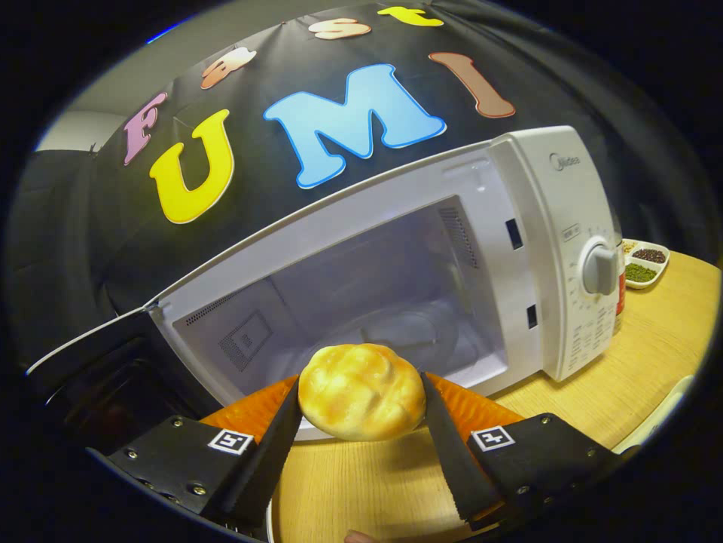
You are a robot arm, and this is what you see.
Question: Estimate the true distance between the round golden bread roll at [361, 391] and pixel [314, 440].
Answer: 218 millimetres

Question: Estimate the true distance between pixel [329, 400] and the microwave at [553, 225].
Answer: 175 millimetres

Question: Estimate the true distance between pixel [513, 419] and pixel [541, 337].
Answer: 133 millimetres

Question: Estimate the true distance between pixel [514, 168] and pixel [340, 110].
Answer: 487 millimetres

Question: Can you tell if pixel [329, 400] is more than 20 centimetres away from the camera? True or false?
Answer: false

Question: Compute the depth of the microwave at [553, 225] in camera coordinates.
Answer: 120 millimetres

